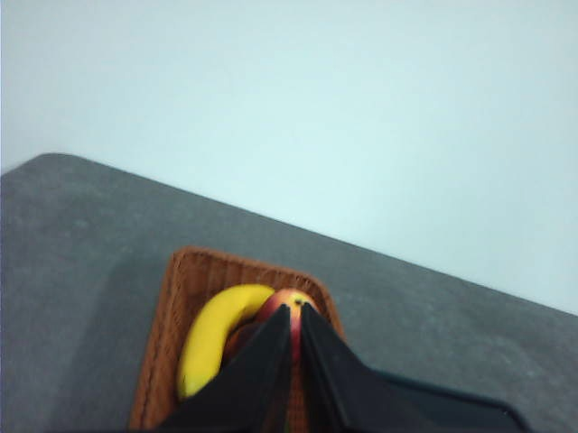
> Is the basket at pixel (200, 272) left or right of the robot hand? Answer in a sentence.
In the photo, the basket at pixel (200, 272) is found to the left of the gripper.
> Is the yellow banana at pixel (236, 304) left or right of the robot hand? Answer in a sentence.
In the photo, the yellow banana at pixel (236, 304) is found to the left of the gripper.
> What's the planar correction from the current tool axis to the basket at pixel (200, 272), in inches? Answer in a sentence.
The alignment correction needed for the basket at pixel (200, 272) in the end effector's frame is 4.5in left and 6.3in down.
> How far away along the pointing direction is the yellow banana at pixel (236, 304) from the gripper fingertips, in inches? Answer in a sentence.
Only counting the approach direction, the yellow banana at pixel (236, 304) is forward of the fingertip plane by 10.7in.
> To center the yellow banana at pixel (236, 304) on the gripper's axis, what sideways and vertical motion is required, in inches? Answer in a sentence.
To line the gripper up with the yellow banana at pixel (236, 304) in its own frame, it should move 2.5in left and 6.7in down.
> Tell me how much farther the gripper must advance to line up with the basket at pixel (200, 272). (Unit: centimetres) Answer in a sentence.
Only counting the approach direction, the basket at pixel (200, 272) is forward of the fingertip plane by 32.6cm.
